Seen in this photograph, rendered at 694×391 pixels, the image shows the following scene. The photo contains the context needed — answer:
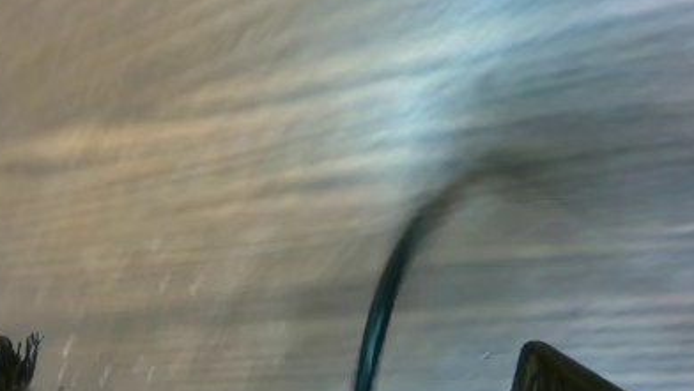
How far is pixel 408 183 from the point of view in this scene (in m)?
0.180

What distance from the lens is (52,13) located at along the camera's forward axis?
0.206m

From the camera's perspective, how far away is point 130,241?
0.205m

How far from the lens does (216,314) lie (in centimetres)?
19.9

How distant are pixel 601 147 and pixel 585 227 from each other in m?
0.023

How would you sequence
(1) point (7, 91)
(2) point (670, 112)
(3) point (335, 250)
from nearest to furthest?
(2) point (670, 112), (3) point (335, 250), (1) point (7, 91)

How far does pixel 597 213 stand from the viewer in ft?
0.556

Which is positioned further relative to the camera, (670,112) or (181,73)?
(181,73)

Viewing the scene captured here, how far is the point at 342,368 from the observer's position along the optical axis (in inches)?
7.50

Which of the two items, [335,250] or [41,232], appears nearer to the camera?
[335,250]

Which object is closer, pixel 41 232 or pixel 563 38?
pixel 563 38

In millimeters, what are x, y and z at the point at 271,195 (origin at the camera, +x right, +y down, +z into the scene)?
(-26, 0, 191)

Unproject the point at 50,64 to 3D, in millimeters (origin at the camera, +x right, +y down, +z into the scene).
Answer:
(-115, -51, 208)

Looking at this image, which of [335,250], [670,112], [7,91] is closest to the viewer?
[670,112]

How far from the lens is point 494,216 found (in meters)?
0.176

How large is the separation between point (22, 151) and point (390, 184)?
146 millimetres

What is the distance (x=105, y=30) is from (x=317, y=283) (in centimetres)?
12.0

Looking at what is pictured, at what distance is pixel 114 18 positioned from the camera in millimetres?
199

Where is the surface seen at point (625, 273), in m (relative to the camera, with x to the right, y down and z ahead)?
(0.076, 0.021, 0.169)

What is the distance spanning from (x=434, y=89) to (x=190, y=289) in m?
0.108

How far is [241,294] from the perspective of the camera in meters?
0.197

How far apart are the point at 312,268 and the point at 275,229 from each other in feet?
0.058
